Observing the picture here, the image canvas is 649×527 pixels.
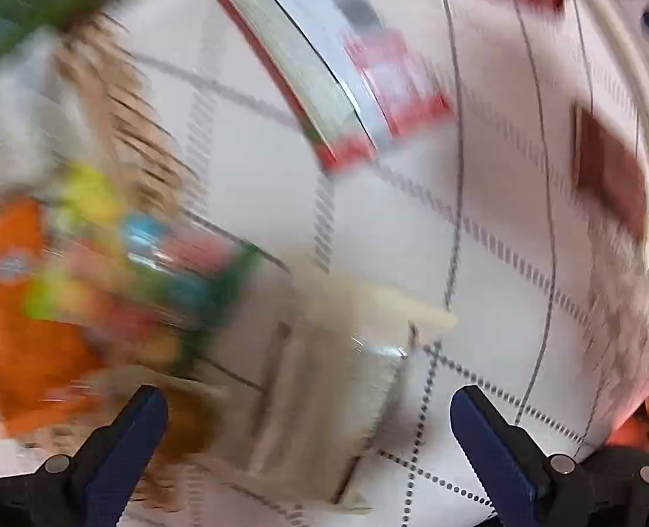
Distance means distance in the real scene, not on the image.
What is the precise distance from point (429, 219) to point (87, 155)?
0.151m

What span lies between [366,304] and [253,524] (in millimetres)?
125

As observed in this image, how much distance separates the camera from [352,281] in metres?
0.139

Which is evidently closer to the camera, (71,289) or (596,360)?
(71,289)

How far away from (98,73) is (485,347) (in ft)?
0.732

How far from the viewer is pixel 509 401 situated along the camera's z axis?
15.1cm

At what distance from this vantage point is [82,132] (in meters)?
0.132

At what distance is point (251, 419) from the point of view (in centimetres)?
14.1

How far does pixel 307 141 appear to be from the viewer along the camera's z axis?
0.441ft

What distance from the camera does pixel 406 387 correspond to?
14.6cm

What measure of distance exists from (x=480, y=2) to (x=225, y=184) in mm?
168

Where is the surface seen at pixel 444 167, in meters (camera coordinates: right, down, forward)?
(0.049, -0.039, 0.137)

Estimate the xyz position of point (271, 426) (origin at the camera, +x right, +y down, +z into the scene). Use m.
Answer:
(-0.022, 0.069, 0.141)

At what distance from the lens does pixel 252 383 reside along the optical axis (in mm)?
140

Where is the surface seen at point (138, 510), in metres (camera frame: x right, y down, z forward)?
(-0.098, 0.130, 0.139)

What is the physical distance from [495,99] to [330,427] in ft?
0.539

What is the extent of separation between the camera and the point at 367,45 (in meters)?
0.135

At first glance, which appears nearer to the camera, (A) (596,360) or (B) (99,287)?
(B) (99,287)

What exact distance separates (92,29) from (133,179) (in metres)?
0.092

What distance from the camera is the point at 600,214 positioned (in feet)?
0.496
